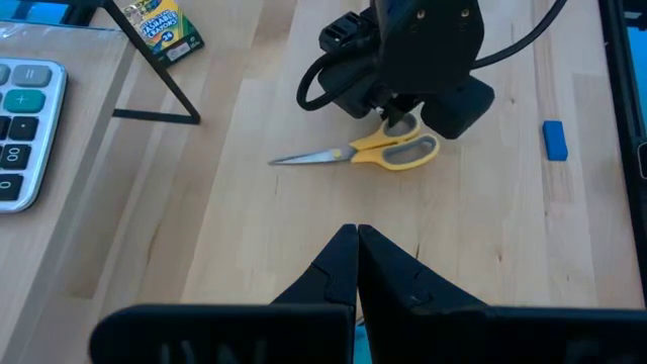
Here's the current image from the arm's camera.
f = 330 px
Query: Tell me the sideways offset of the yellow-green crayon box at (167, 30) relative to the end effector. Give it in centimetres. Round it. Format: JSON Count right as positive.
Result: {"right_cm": -22}
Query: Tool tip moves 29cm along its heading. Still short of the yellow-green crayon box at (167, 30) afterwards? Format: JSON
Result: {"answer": true}
